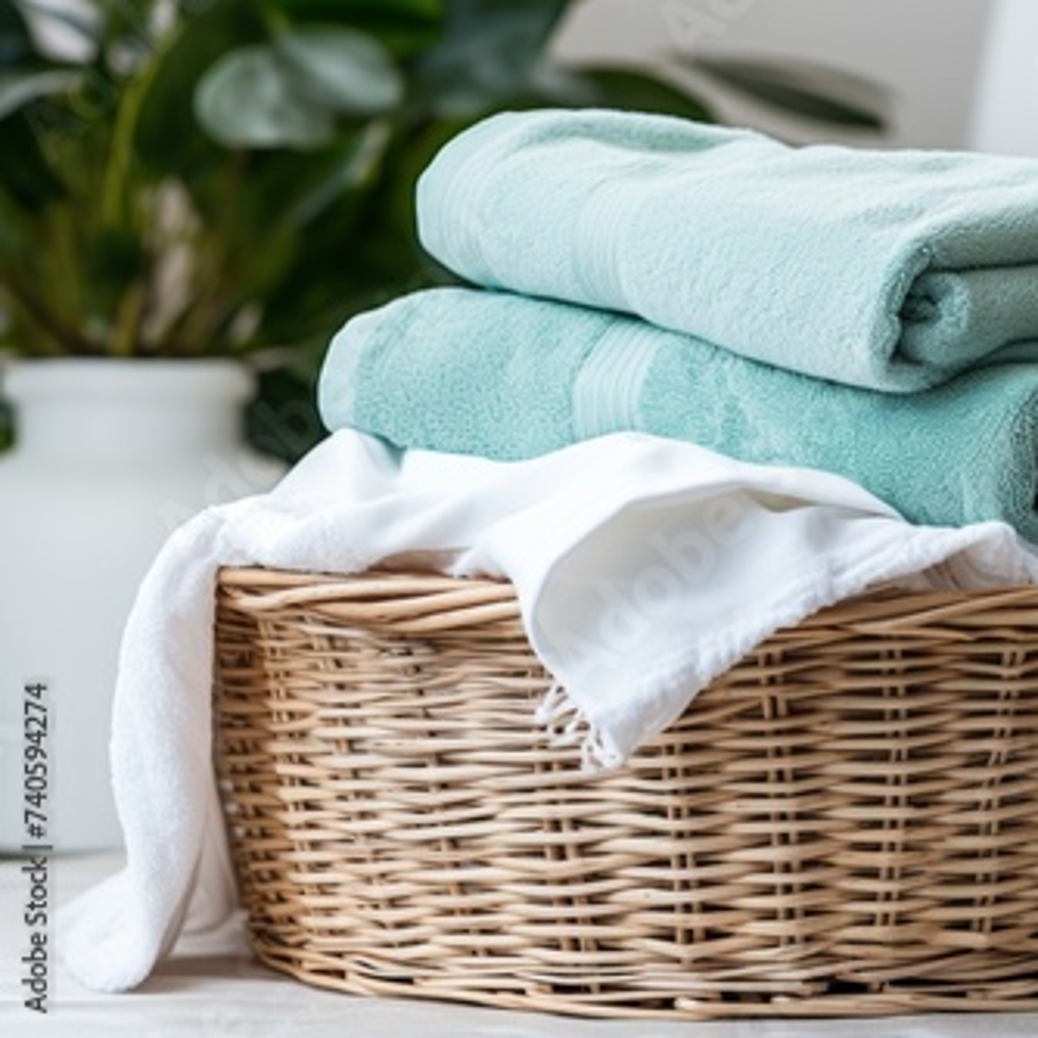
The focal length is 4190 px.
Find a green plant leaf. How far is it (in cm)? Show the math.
Position in the image: (800, 88)
Endpoints: (679, 60), (887, 110)
Size in pixels = √((887 - 679)² + (110 - 60)²) = 214 px
Real size ≈ 10.6 cm
Depth = focal length · real size / size in pixels = 4190 · 10.6 / 214 = 207.5 cm
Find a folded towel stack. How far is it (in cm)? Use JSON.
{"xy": [881, 327], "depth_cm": 137.2}
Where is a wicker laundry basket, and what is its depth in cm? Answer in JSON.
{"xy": [759, 815], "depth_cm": 140.4}
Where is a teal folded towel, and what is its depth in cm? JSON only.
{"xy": [899, 439], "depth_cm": 141.2}
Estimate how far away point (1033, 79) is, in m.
1.94
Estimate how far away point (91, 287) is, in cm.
208.3
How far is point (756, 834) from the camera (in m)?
1.40
